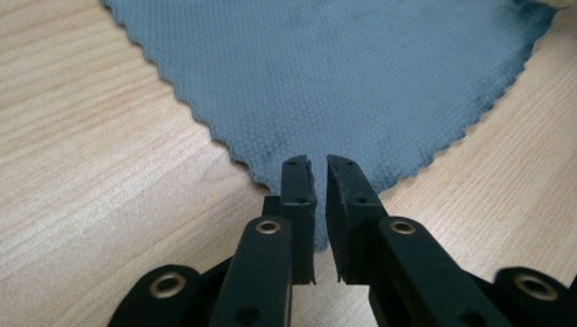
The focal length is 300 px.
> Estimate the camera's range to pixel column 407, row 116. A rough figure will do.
16 centimetres
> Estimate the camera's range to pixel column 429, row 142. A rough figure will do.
15 centimetres
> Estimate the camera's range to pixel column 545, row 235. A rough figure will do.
14 centimetres
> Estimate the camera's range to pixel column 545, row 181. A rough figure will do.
15 centimetres
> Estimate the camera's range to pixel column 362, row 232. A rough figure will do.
8 centimetres
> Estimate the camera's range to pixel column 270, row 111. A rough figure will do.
14 centimetres
